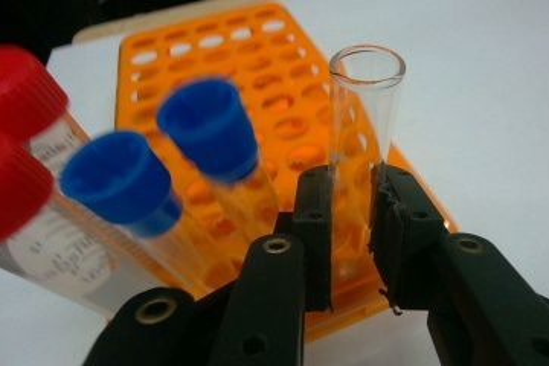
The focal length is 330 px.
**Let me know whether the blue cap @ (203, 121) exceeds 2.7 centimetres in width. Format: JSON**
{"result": false}

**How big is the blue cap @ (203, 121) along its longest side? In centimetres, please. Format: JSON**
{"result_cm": 2.2}

